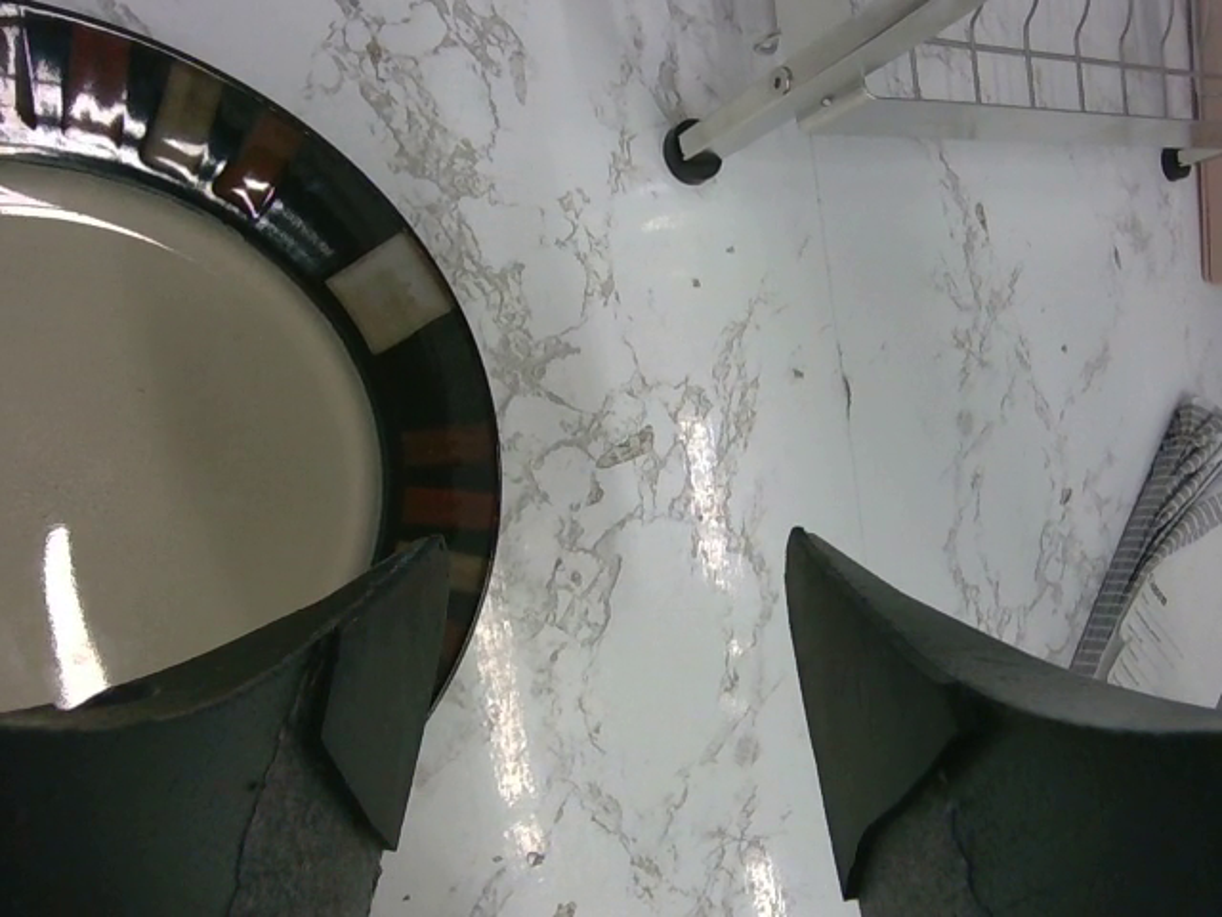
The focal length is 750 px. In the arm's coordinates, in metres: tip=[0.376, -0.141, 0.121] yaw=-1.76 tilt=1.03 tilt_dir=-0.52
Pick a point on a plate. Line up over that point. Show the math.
Plate: at (249, 402)
Spot straight below the gripper: (482, 541)
Gap right in the image: about -0.063 m
Gap up in the image: about 0.039 m
Image right, in the arm's axes = (cos(yaw), sin(yaw)) = (cos(-1.76), sin(-1.76)) = (-0.188, -0.982)
Image up, in the arm's axes = (-sin(yaw), cos(yaw)) = (0.982, -0.188)
Move = gap right * image right + gap up * image up = -0.063 * (-0.188, -0.982) + 0.039 * (0.982, -0.188) = (0.050, 0.055) m
Target = tip + move = (0.376, -0.141) + (0.050, 0.055) = (0.426, -0.086) m
Length of the move = sqrt(0.050^2 + 0.055^2) = 0.074 m
Lined up already (within 0.02 m)? 0.074 >= 0.02, so no
